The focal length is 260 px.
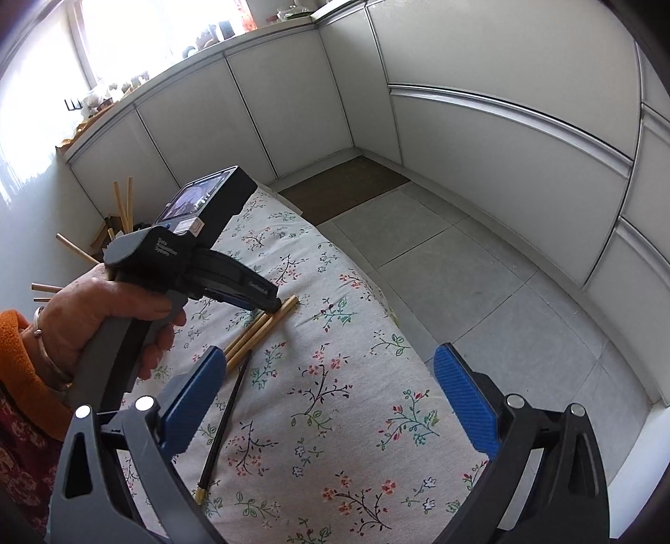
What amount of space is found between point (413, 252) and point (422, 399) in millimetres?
577

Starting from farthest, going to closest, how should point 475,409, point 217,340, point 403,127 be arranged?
point 403,127 > point 217,340 > point 475,409

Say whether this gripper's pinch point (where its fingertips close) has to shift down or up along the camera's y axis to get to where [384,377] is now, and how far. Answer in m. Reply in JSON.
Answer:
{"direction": "down", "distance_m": 0.046}

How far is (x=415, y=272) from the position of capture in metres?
0.659

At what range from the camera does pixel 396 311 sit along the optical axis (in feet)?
1.971

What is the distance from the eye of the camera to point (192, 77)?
2.145ft

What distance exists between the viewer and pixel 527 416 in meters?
0.052

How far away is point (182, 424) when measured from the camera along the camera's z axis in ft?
0.213

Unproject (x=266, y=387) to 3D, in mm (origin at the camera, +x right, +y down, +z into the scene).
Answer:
(-61, 104, 223)

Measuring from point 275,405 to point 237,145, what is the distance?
102.8 centimetres

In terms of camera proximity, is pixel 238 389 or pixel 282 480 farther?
pixel 238 389

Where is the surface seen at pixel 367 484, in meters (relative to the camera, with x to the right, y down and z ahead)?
(0.028, 0.152, 0.142)

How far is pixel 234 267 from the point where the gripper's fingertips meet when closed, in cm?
8.9

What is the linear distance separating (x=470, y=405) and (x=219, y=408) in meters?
0.234

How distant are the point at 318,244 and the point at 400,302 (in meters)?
0.347

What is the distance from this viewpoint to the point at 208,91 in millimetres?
723

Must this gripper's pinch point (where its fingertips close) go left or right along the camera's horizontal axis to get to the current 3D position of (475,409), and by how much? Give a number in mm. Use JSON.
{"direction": "right", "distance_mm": 49}

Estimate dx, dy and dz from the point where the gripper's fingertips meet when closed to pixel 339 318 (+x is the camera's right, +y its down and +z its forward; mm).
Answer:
(8, 4, 123)

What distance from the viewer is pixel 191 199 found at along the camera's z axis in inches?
7.10

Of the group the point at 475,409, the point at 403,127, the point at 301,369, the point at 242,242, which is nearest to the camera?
the point at 475,409

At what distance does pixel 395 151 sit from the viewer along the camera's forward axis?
2.854 ft

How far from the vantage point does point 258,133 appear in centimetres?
92.8

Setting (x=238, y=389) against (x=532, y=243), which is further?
(x=532, y=243)

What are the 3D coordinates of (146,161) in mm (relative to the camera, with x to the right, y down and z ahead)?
(-747, -470, 772)

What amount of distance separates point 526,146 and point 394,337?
1.637 ft

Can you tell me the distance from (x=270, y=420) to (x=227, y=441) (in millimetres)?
52

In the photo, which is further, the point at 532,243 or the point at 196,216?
the point at 532,243
